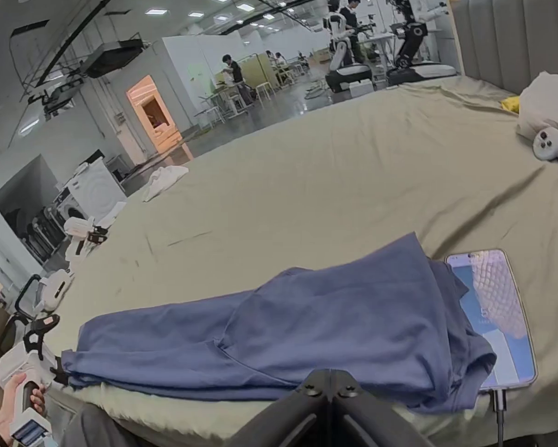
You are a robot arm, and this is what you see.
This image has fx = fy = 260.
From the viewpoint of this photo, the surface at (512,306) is 16.4 cm away.
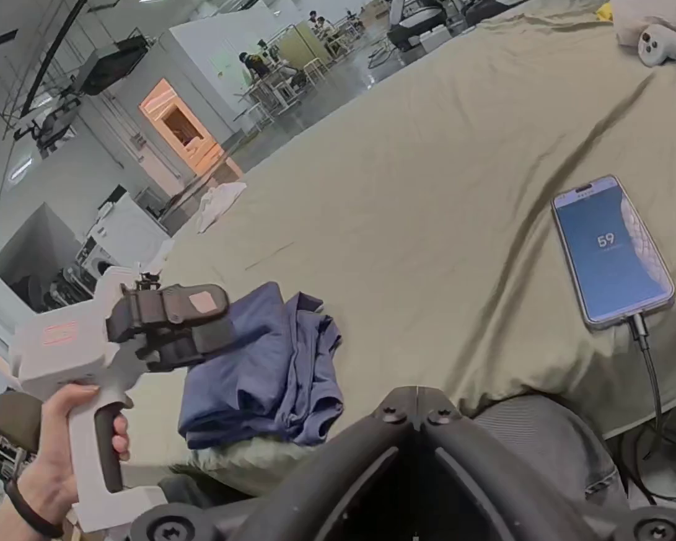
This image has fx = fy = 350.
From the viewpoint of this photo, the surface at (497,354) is 24.8 cm away.
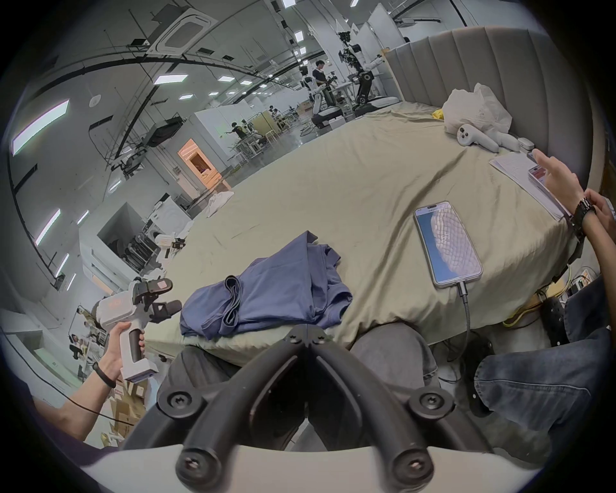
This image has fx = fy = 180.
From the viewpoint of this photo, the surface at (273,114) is 557.0 cm away.
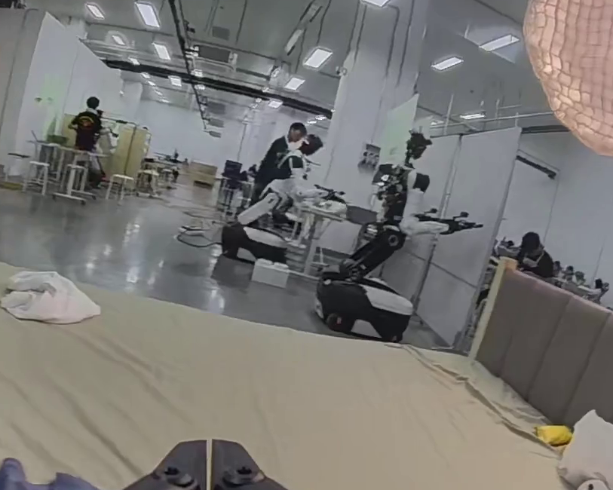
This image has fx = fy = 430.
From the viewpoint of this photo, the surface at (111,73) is 659.3 cm away.
